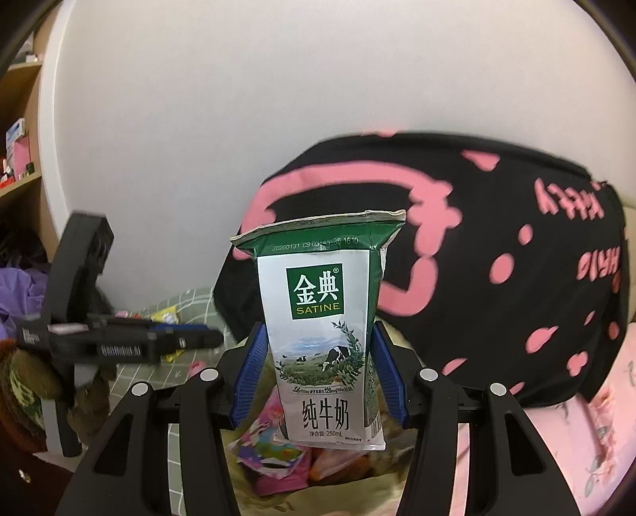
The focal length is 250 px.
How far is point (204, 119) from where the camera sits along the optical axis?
0.324 m

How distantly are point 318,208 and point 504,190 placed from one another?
28.6 cm

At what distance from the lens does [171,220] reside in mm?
417

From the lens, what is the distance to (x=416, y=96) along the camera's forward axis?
0.982 ft

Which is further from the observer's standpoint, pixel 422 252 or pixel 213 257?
pixel 213 257

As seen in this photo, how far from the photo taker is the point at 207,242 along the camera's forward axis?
1.447 ft

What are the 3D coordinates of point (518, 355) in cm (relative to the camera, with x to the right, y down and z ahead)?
(38.0, 16.9, 32.8)

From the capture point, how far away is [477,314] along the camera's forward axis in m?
0.296

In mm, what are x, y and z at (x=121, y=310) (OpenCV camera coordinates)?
(-584, 132, 548)

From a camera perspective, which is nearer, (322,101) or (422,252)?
(422,252)

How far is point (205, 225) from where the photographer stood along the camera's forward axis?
423 millimetres

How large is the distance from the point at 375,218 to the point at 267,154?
326mm

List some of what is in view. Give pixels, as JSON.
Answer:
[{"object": "pink floral sheet", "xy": [576, 444]}, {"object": "bag", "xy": [357, 492]}, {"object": "wooden shelf", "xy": [33, 109]}]

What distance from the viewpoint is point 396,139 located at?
12.20 inches

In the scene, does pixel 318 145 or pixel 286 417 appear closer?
pixel 286 417

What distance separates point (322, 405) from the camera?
0.112 metres

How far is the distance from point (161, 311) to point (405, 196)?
21.21 inches

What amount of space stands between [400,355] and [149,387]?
0.308 feet
